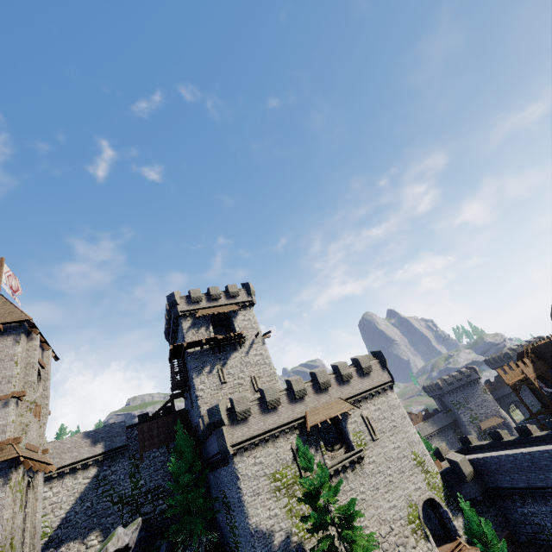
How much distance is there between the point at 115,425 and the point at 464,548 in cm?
3631

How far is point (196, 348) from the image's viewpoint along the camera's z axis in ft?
106

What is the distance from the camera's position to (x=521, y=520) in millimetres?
25172

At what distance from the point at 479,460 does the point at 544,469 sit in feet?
17.9

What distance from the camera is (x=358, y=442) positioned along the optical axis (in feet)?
87.9

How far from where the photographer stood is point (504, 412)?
218 ft

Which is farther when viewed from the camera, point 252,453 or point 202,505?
point 202,505

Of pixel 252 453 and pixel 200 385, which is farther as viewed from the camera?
pixel 200 385

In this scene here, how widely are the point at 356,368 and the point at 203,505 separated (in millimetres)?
19977

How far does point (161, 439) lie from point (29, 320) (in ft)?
68.1

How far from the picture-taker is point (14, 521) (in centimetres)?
1529

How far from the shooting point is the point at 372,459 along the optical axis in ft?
86.3

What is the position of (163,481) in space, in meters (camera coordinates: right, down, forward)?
(-12.43, 22.71, 30.47)

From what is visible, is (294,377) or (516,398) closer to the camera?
(294,377)

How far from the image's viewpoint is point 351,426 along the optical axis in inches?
1083

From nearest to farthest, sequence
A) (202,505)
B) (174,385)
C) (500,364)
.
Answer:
1. (202,505)
2. (174,385)
3. (500,364)

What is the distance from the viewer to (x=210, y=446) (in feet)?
85.6

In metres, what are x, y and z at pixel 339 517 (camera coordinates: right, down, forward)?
(4.45, 16.94, 19.39)

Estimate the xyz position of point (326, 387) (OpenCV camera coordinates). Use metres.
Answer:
(5.18, 11.47, 28.34)

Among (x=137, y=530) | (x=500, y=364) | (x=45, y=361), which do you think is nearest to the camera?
(x=137, y=530)

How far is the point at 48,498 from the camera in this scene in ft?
88.3

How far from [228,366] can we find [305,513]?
15600 mm

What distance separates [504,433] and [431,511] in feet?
37.5
